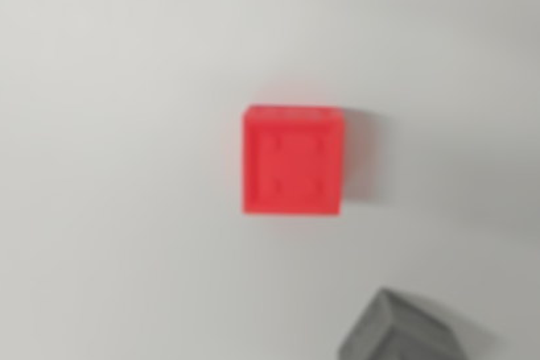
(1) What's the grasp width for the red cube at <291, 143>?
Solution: approx. 5.3 centimeters
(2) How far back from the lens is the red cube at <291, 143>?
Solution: approx. 35.8 centimeters
